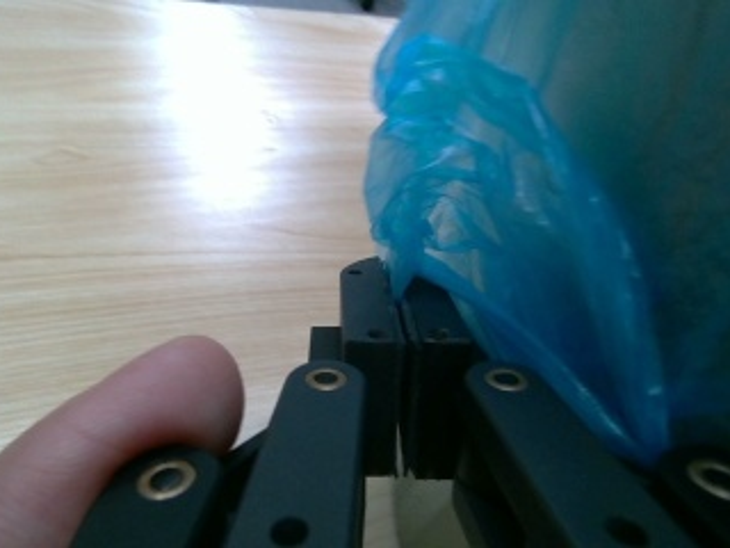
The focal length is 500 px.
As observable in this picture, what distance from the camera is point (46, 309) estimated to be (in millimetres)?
169

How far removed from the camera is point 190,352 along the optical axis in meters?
0.069

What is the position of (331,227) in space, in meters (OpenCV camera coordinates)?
(-0.016, -0.022, 0.236)

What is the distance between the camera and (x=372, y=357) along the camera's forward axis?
0.261ft

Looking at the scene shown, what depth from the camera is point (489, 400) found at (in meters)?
0.069

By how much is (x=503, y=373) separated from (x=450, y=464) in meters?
0.019

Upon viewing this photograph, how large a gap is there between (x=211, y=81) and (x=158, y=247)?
141 millimetres

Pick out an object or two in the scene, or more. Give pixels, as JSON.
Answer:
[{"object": "bag", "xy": [569, 206]}]

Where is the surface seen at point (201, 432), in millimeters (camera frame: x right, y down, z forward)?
(-21, 21, 64)

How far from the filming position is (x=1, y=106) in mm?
233

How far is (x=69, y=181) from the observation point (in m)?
0.211

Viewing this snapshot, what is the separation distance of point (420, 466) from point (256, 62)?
306 millimetres

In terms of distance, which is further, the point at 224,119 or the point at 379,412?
the point at 224,119

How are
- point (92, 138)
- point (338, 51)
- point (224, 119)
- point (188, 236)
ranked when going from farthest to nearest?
point (338, 51)
point (224, 119)
point (92, 138)
point (188, 236)

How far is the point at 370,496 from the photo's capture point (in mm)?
156

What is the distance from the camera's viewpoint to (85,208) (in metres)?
0.204

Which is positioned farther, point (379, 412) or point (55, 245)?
point (55, 245)

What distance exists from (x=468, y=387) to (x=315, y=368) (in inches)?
0.89
